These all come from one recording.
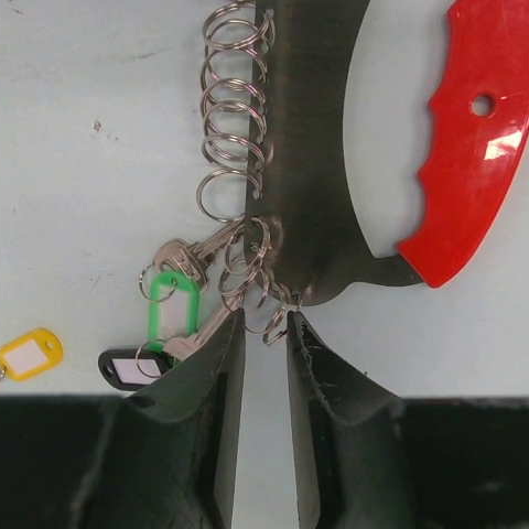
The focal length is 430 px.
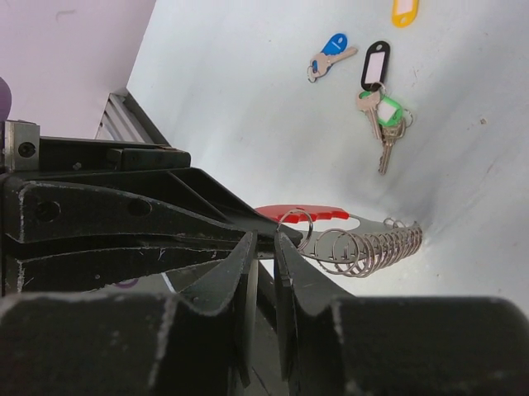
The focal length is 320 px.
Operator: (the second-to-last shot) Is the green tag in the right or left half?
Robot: left
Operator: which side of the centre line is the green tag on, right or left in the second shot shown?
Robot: right
